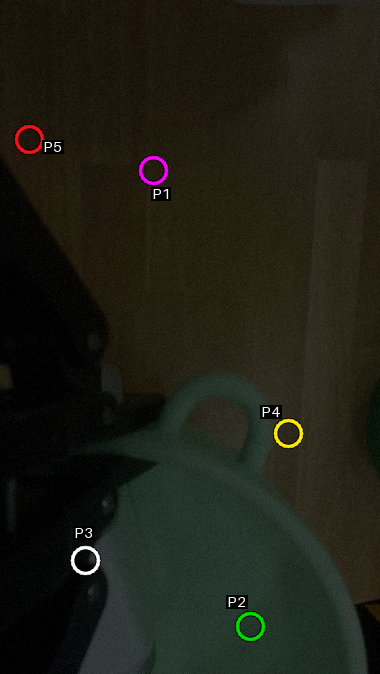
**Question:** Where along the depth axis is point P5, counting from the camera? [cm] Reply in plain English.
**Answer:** Approximately 20.7 cm.

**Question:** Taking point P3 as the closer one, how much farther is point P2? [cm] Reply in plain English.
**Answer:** Point P2 sits 6.5 cm further back.

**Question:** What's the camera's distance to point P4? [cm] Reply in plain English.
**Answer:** The camera is 27.1 cm from point P4.

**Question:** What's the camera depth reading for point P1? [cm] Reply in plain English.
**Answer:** Maybe 22.3 cm.

